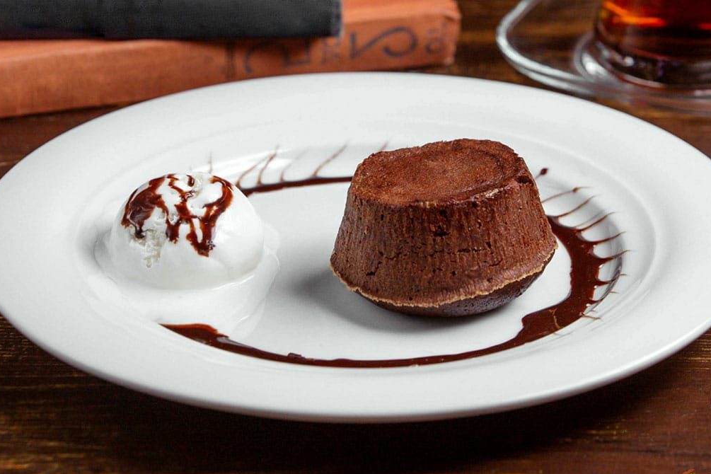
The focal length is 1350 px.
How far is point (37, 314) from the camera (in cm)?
39.8
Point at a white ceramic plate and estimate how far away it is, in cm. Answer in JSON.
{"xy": [304, 293], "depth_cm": 45.4}
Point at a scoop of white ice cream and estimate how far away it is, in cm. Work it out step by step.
Pixel: (186, 233)
Opposite edges: (108, 238), (262, 228)
Size in pixels = √((262 - 108)² + (238 - 228)²) = 154 px
True size ≈ 5.2 cm
Depth = focal length · true size / size in pixels = 1350 · 5.2 / 154 = 45.6 cm
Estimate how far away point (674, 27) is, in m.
0.596
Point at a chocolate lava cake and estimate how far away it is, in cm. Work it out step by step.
Pixel: (443, 229)
Opposite edges: (335, 241), (545, 217)
Size in pixels = √((545 - 335)² + (241 - 217)²) = 211 px
True size ≈ 6.7 cm
Depth = focal length · true size / size in pixels = 1350 · 6.7 / 211 = 42.9 cm
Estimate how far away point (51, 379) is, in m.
0.412
